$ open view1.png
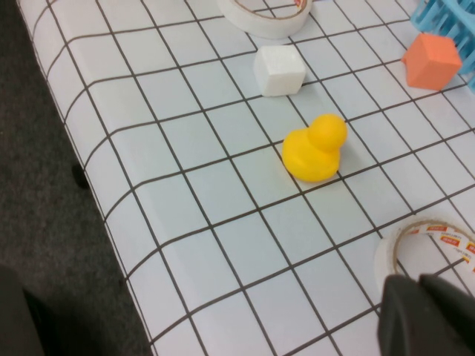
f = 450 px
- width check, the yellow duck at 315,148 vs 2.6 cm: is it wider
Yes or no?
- Yes.
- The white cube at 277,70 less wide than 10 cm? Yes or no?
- Yes.
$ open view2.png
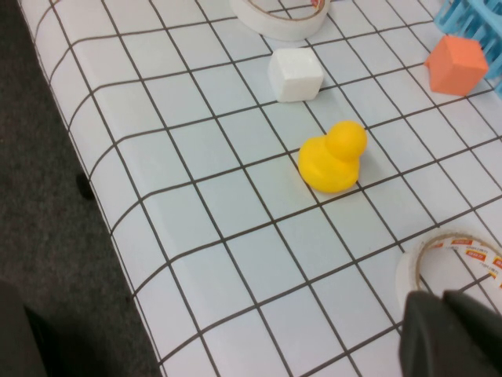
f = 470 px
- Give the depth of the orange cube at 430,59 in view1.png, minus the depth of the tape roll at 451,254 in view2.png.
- 8.1 cm.
